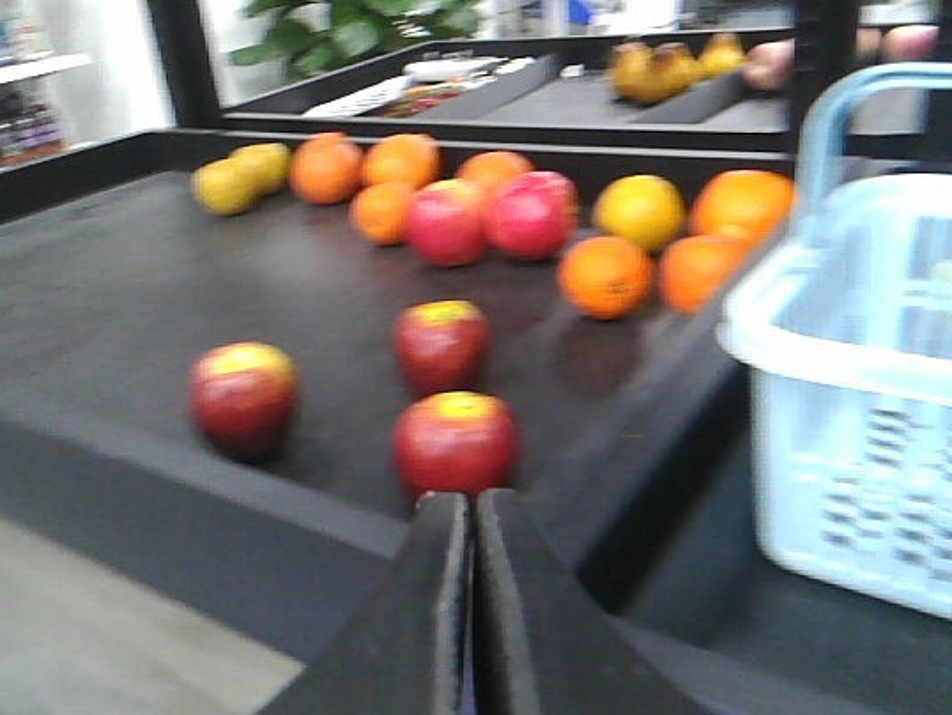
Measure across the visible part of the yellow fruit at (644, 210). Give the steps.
True size ~ 8.6 cm
Endpoints: (604, 191), (679, 227)
Apparent size = sqrt((679 - 604)**2 + (227 - 191)**2) = 83 px
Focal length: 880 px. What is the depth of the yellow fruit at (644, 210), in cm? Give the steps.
Depth = focal length * true size / apparent size = 880 * 8.6 / 83 = 91.2 cm
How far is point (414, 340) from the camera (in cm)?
65.0
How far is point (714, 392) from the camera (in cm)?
53.8
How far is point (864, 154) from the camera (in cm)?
99.8
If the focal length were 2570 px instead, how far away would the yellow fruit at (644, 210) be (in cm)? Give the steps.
Depth = focal length * true size / apparent size = 2570 * 8.6 / 83 = 266.3 cm
